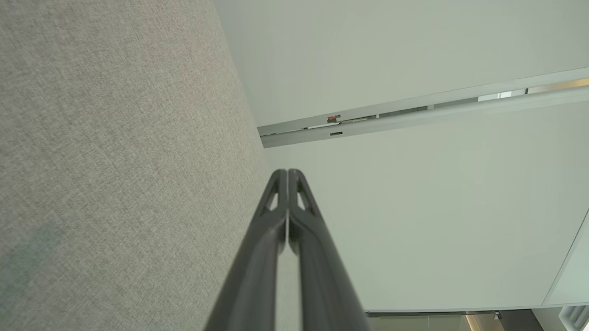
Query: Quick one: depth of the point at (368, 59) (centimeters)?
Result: 64.5
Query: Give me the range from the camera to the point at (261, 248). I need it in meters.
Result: 0.067
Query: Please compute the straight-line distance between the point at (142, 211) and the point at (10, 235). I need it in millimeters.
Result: 76
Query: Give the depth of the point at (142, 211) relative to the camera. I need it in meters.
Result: 0.177
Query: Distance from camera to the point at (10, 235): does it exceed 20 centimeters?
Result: no
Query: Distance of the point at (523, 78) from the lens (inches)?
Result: 25.7
